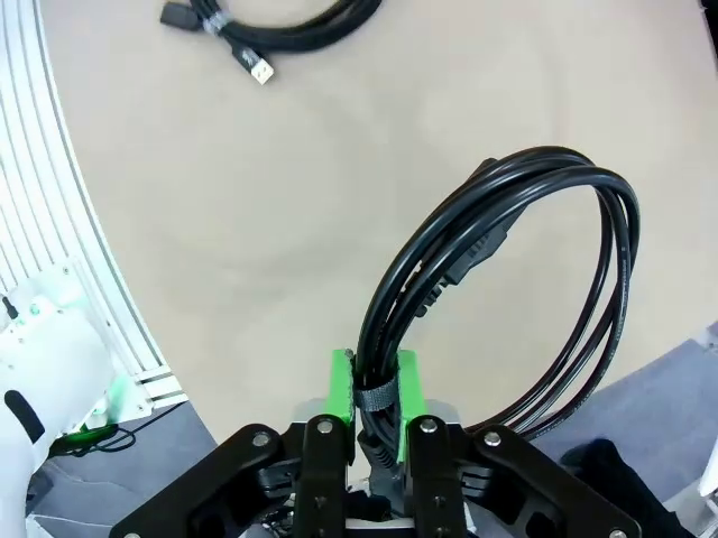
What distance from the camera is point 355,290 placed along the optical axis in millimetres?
306

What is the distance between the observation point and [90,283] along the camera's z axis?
1.421 ft

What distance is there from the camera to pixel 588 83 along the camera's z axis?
0.839ft

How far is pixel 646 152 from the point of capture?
10.93 inches

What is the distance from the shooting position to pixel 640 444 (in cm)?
162.6

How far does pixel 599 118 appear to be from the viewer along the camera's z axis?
26.6 centimetres

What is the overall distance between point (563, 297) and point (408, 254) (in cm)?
25.4

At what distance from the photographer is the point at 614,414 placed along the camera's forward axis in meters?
1.52

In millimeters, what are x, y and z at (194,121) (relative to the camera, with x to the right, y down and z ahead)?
(-116, -113, 252)

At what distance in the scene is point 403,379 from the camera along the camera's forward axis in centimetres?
13.2

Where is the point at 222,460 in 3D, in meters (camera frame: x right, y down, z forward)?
(-0.036, 0.046, 0.094)

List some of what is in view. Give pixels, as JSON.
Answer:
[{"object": "coiled cable", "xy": [595, 258]}]

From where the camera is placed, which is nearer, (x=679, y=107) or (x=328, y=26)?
(x=328, y=26)

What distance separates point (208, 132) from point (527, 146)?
0.761 feet

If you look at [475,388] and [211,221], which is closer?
[211,221]

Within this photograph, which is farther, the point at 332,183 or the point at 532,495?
the point at 332,183

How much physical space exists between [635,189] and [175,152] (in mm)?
374

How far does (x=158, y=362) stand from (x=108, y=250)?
0.526 ft
